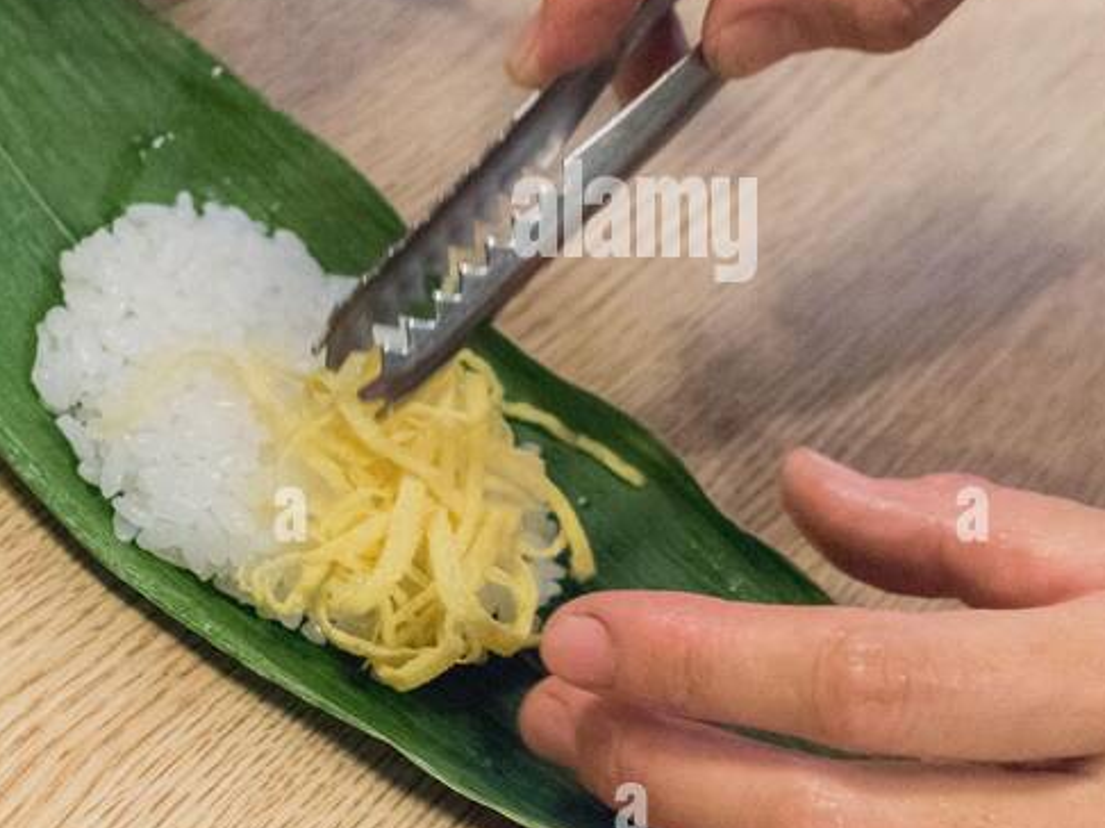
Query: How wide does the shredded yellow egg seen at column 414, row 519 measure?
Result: about 0.058 meters
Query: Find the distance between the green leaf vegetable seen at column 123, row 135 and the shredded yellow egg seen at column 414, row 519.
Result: about 0.091 meters
